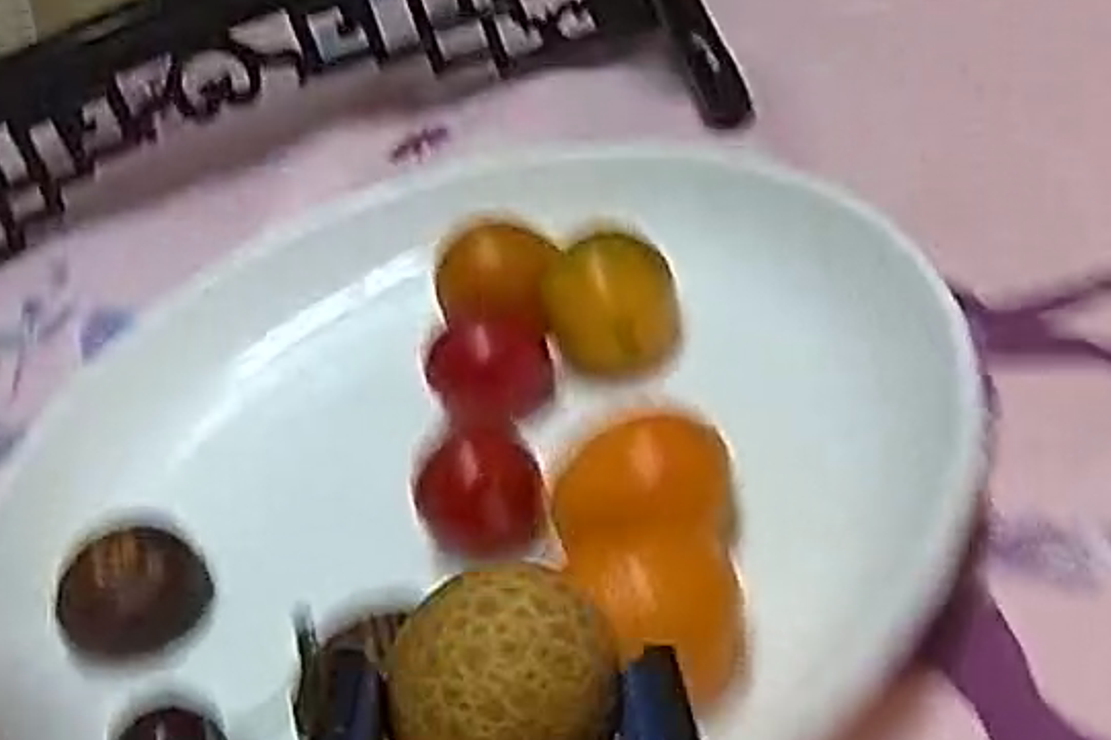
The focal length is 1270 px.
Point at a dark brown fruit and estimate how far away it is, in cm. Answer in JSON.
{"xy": [136, 589], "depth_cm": 29.7}
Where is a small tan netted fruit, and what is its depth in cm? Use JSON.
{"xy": [501, 663], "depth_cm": 12.1}
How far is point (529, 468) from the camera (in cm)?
28.8
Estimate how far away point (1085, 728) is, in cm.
21.8
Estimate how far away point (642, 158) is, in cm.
36.8
